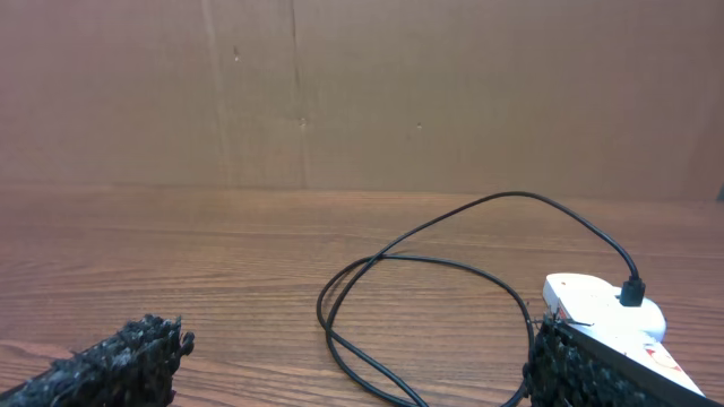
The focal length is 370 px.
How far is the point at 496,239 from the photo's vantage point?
492mm

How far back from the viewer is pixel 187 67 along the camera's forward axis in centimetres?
60.0

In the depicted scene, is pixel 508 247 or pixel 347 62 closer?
pixel 508 247

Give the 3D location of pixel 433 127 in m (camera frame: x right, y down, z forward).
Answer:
(0.121, -0.120, 0.590)

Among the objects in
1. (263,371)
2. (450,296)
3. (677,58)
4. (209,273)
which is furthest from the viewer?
(677,58)

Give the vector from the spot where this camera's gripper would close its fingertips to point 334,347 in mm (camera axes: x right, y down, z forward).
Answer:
(-21, 95, 232)

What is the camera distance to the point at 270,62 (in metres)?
0.581

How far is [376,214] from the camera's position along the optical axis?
56.5 cm

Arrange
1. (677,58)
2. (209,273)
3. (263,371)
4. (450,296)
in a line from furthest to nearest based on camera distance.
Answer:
(677,58) → (209,273) → (450,296) → (263,371)

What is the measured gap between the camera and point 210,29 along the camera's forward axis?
1.877 ft

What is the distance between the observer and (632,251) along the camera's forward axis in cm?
45.7

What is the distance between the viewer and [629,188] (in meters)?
0.589

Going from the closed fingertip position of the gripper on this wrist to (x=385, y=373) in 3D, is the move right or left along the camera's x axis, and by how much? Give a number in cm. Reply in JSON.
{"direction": "right", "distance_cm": 2.2}

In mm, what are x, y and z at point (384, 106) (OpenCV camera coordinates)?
(41, -152, 587)

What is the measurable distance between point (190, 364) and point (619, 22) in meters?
0.658

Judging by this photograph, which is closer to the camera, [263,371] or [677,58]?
[263,371]

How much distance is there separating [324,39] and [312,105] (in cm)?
10.3

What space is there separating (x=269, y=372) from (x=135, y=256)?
0.282 m

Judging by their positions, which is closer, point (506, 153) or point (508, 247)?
point (508, 247)

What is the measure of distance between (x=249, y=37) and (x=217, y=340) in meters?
0.450

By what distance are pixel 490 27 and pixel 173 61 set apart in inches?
19.63

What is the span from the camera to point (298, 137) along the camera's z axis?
0.626 metres

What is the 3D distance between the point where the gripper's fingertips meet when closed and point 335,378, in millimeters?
236

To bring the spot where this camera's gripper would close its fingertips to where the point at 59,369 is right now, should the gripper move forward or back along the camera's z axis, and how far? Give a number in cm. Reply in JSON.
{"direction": "back", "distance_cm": 3.2}

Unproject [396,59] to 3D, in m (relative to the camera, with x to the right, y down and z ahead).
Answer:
(0.057, -0.216, 0.556)

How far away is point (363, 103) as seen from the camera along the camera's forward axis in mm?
589

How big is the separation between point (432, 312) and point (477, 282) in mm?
75
